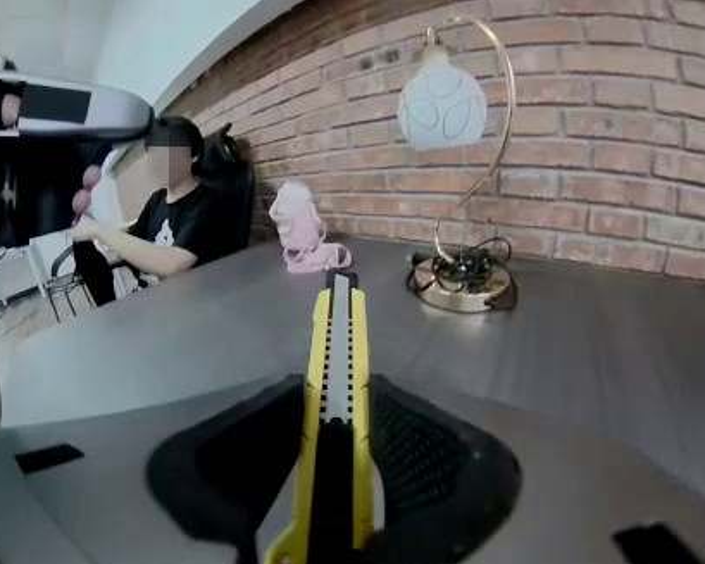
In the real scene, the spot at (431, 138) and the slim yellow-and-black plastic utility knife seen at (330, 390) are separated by 0.330 m, point to point.
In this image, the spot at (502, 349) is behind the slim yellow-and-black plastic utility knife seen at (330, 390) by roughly 0.159 m.
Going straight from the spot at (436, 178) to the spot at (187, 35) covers 1.042 m.
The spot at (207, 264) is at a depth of 0.609 m.
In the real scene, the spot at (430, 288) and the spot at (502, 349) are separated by 0.132 m, point to point.
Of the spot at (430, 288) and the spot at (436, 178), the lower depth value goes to the spot at (430, 288).
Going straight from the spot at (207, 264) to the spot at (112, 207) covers 3.419 m.
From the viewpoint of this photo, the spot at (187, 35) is 0.602 m away.
